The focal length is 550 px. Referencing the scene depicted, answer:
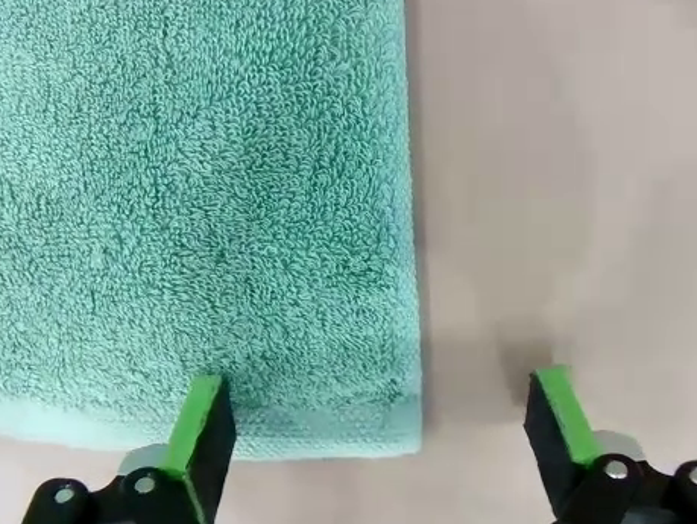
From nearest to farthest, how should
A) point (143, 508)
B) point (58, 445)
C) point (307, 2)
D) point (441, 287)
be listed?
point (143, 508), point (307, 2), point (441, 287), point (58, 445)

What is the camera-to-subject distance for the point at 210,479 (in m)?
0.12

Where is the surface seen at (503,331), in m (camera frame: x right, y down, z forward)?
(0.040, 0.019, 0.140)

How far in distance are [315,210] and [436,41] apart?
4.8 cm

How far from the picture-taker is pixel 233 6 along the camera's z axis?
114 millimetres

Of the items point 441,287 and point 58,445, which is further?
point 58,445

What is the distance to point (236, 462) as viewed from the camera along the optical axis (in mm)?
164

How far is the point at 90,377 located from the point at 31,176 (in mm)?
63

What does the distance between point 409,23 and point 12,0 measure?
10.3 cm

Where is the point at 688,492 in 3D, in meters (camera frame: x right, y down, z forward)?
(0.062, 0.044, 0.082)

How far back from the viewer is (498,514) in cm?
16.7

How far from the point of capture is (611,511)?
8.3 centimetres

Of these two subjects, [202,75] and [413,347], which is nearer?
[202,75]

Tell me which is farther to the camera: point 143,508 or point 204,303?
point 204,303

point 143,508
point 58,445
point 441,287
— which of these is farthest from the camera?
point 58,445

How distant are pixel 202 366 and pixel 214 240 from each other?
0.126 ft

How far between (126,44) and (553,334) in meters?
0.13

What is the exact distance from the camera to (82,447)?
167mm

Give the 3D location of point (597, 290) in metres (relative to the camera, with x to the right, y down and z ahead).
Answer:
(0.065, 0.008, 0.134)

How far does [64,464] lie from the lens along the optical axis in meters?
0.17

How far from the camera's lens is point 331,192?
12.9 cm

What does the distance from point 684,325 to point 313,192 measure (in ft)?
0.36

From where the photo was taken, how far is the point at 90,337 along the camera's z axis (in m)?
0.15
